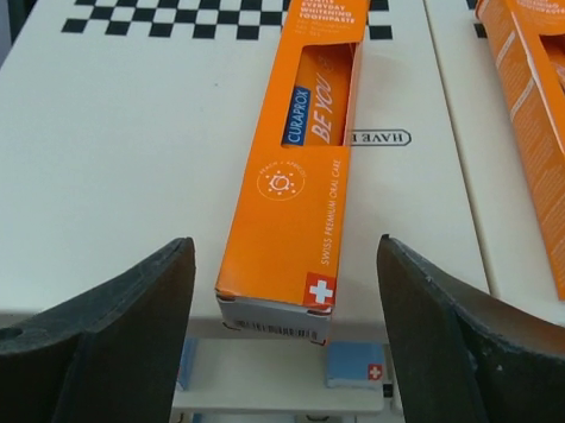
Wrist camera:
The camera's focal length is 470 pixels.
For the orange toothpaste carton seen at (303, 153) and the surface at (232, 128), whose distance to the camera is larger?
the surface at (232, 128)
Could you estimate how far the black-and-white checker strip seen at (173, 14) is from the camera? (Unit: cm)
26.3 centimetres
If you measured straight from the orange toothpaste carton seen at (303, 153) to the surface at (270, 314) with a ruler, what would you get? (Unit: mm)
57 millimetres
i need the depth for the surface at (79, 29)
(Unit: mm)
256 millimetres
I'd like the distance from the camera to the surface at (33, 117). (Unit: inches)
8.7 inches
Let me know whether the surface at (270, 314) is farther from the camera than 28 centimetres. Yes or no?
no
